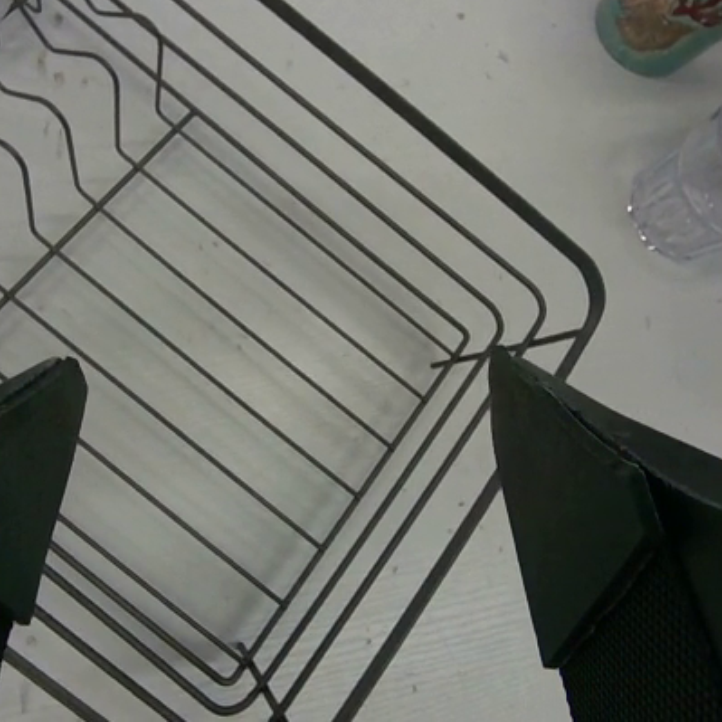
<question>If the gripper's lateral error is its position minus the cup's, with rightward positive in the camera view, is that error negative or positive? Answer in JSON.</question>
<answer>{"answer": "negative"}</answer>
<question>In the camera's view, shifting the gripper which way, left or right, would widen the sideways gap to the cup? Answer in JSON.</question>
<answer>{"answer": "left"}</answer>
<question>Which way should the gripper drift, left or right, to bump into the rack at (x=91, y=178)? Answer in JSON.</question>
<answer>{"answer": "left"}</answer>
